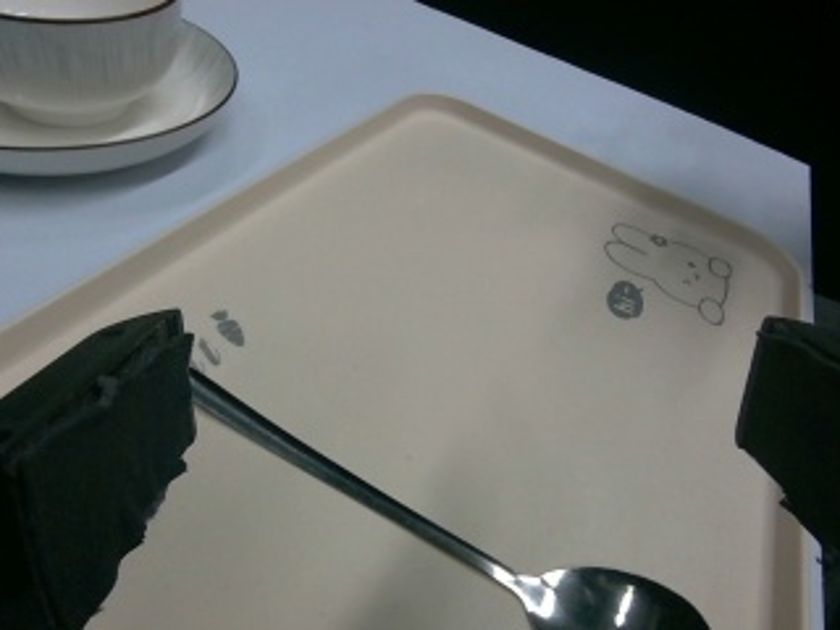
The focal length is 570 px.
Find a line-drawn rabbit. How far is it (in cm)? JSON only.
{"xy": [673, 271], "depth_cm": 31.8}
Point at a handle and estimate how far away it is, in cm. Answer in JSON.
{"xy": [353, 484], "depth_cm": 18.5}
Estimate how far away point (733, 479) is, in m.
0.222
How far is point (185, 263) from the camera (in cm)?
23.9
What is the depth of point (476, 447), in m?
0.207
